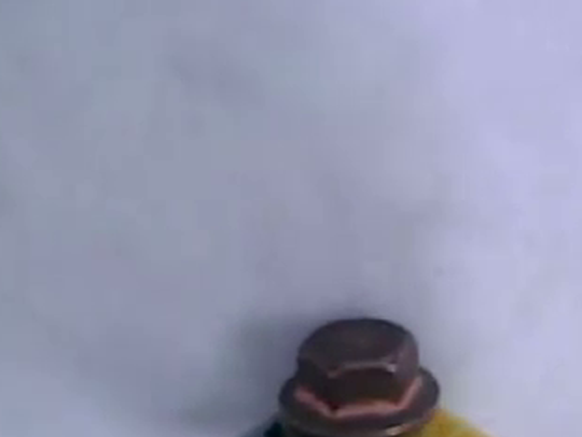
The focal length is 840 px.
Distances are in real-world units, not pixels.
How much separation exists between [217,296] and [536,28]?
5.8cm

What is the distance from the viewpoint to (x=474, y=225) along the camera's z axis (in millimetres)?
120

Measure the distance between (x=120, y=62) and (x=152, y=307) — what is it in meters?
0.034

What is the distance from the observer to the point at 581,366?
0.125m

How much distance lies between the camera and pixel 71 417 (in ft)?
0.417

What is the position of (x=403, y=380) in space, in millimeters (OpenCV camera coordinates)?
(15, 21, 108)

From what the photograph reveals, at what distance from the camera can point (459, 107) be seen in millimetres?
116

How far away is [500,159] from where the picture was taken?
0.118 meters

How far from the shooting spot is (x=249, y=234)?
0.398ft

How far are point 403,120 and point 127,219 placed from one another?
41 millimetres

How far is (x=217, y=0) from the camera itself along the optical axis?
0.114 metres

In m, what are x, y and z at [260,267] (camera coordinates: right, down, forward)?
(-0.004, 0.007, 0.122)

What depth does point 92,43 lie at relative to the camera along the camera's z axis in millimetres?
116

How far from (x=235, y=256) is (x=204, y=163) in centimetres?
1.4

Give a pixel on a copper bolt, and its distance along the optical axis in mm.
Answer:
[357,380], 107 mm
